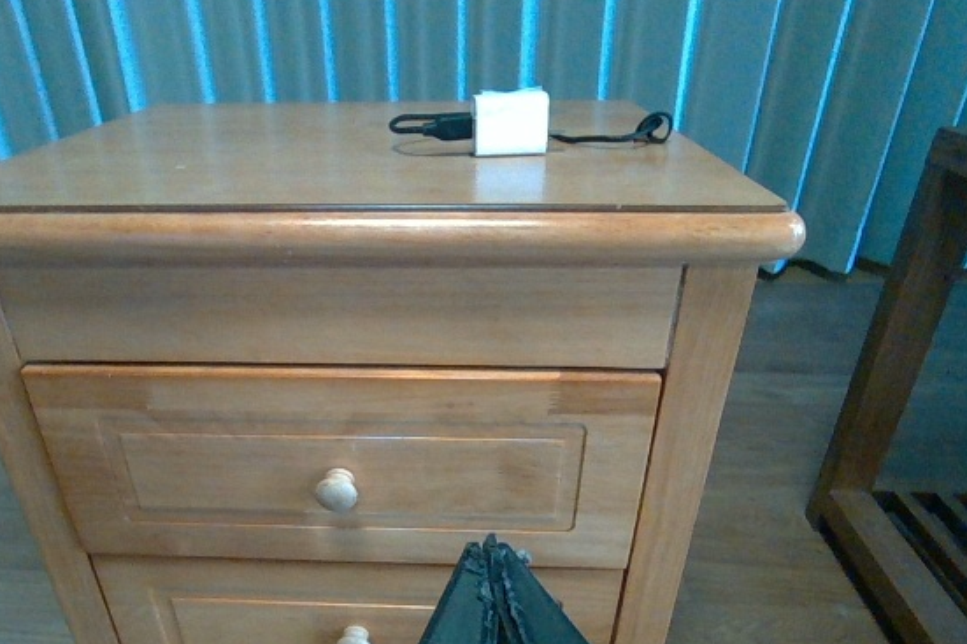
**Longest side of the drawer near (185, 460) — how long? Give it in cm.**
36.7 centimetres

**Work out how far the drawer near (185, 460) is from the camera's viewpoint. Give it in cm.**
43.6 centimetres

